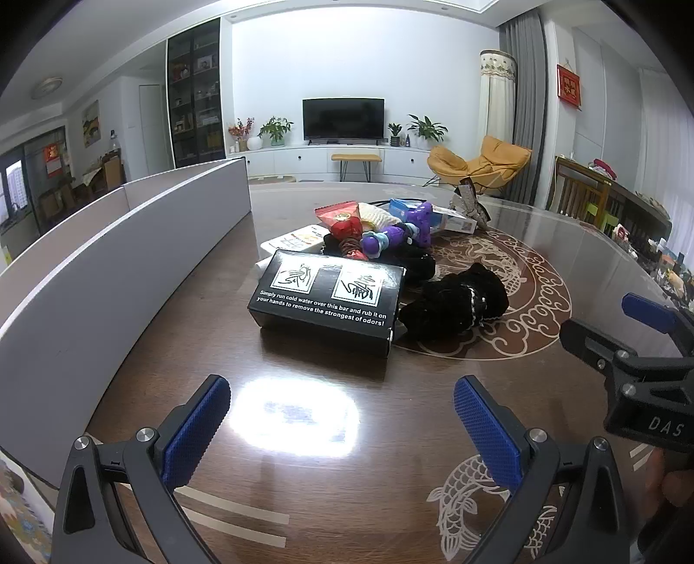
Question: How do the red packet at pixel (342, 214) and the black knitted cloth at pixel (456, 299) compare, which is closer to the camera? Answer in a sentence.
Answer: It's the black knitted cloth.

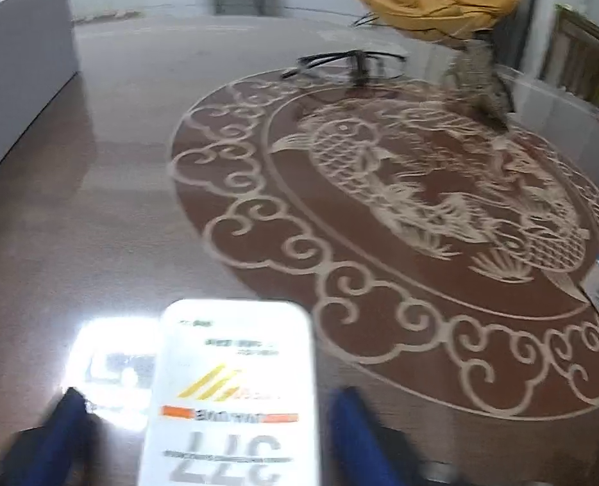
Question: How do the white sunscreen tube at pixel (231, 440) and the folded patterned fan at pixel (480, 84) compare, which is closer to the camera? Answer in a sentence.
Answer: It's the white sunscreen tube.

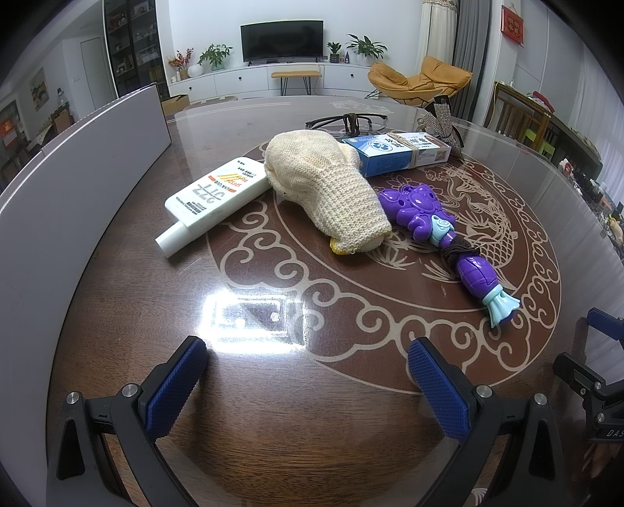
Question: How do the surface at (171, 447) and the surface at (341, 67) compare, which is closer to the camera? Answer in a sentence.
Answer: It's the surface at (171, 447).

